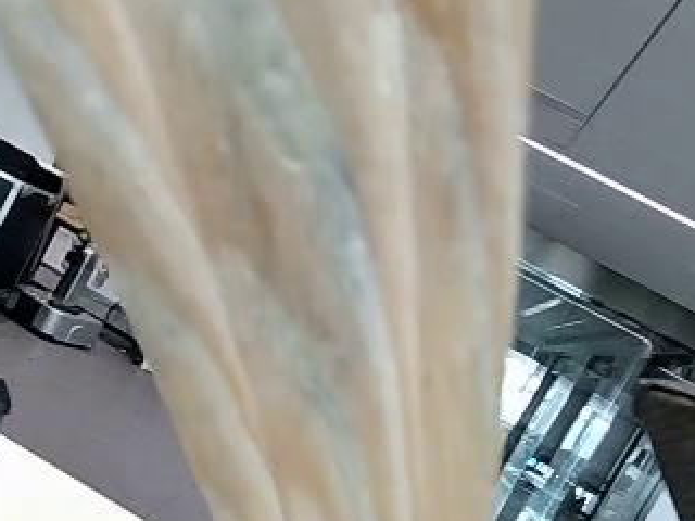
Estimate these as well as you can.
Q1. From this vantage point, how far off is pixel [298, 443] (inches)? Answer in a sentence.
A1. Looking through the camera, pixel [298, 443] is about 2.8 inches away.

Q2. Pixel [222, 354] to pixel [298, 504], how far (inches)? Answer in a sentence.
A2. The direct distance between pixel [222, 354] and pixel [298, 504] works out to 0.9 inches.

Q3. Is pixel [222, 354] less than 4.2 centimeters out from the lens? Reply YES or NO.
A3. NO

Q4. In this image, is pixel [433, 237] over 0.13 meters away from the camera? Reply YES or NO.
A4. NO

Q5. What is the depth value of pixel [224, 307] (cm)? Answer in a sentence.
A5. In camera coordinates, pixel [224, 307] has a depth of 6.4 centimeters.

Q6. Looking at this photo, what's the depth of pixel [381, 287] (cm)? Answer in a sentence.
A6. Pixel [381, 287] appears at a camera distance of 6.3 centimeters.

